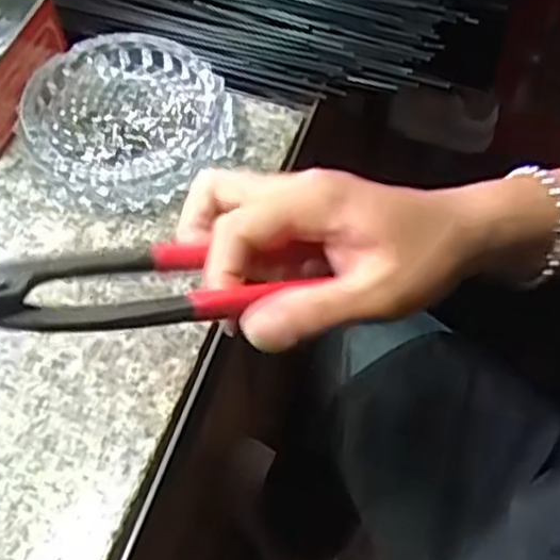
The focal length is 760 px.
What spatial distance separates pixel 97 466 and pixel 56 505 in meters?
0.025

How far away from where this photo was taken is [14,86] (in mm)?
491

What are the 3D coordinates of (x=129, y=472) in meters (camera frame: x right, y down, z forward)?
(-0.073, 0.094, 0.369)

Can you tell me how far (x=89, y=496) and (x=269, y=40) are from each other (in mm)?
326

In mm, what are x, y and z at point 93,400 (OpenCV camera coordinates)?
(-96, 62, 392)

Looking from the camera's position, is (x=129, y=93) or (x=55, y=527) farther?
(x=129, y=93)

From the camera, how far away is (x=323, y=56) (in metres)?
0.522

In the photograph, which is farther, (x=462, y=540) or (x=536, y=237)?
(x=462, y=540)

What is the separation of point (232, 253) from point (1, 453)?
171 millimetres

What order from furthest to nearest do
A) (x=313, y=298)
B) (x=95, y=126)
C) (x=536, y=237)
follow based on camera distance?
1. (x=95, y=126)
2. (x=536, y=237)
3. (x=313, y=298)

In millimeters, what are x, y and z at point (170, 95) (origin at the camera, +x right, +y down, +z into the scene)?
(-69, -117, 498)

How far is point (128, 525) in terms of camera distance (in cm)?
35.7

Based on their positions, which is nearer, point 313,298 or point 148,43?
point 313,298

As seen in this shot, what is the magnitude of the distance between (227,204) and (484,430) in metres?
0.263

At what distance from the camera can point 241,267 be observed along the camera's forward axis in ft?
0.984

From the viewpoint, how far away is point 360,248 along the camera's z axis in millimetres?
305

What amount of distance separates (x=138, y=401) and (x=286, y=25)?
29.2 cm

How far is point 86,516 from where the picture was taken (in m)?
0.359

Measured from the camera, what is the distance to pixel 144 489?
0.368m

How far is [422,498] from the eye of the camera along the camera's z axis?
1.638 ft

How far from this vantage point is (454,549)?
494 millimetres

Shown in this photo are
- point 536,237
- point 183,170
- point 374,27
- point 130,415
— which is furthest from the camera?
point 374,27

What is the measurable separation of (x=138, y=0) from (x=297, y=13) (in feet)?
0.358
